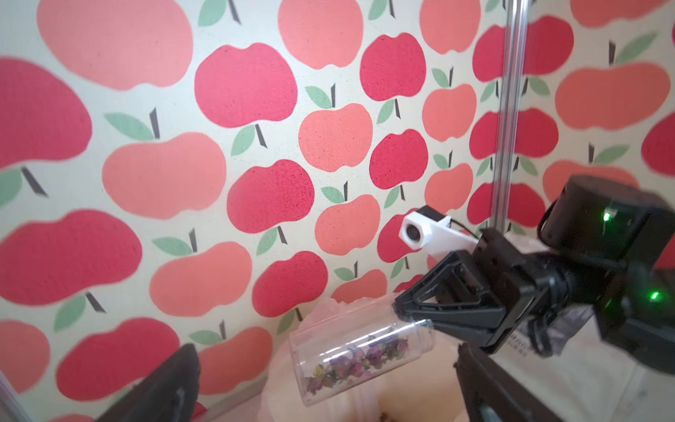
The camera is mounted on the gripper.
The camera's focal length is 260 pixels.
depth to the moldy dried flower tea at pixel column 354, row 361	8 inches.
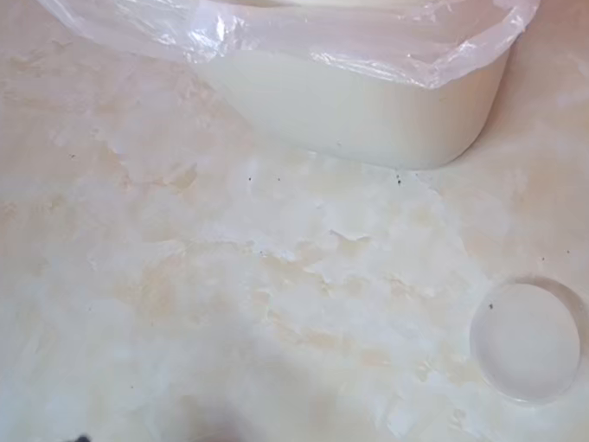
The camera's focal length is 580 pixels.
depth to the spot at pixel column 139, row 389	15 inches.
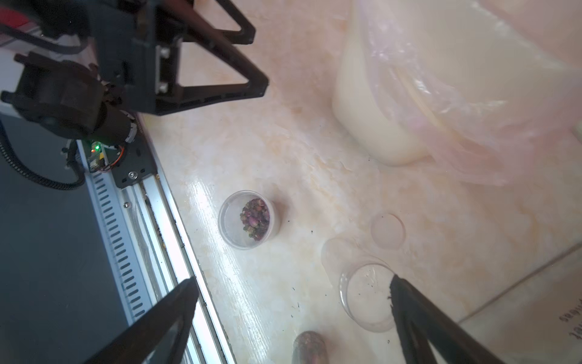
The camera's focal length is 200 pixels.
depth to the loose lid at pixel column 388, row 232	14 inches.
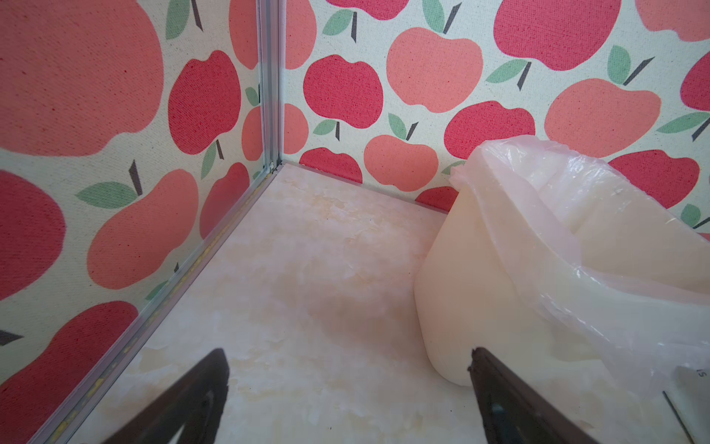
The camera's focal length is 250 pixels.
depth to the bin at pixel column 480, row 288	10 inches.
